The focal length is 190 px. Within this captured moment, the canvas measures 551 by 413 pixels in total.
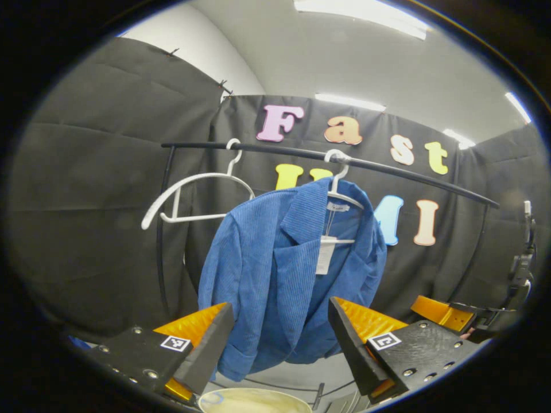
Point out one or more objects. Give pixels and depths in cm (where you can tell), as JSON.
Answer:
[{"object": "blue corduroy jacket", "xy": [279, 275], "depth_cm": 28.5}, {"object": "black rail", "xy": [371, 164], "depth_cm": 32.3}, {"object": "empty white hanger", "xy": [187, 198]}, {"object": "hamper", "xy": [253, 398]}, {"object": "paper tag", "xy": [324, 255], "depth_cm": 38.0}]

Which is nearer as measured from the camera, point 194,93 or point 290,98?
point 194,93

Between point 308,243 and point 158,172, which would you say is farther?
point 158,172

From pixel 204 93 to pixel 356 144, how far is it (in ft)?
3.754

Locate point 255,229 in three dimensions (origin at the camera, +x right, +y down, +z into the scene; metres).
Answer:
(-0.031, 0.041, 0.278)

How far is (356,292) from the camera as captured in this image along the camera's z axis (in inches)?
14.69

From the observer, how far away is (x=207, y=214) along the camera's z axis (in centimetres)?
106.5

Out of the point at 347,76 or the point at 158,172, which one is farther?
the point at 347,76

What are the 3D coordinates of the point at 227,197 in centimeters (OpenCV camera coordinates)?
(-28.7, -6.1, 106.8)

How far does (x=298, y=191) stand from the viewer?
0.977 feet

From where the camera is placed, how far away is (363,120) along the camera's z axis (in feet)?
3.326

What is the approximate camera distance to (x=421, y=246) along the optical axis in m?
0.838

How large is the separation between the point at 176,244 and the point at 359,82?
2.848 m

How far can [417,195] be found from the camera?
35.00 inches

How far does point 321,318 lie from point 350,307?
1.122ft

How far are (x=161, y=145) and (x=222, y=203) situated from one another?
2.057 feet

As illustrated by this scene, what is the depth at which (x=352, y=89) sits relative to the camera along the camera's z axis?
191.1 cm

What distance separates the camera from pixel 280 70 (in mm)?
1885
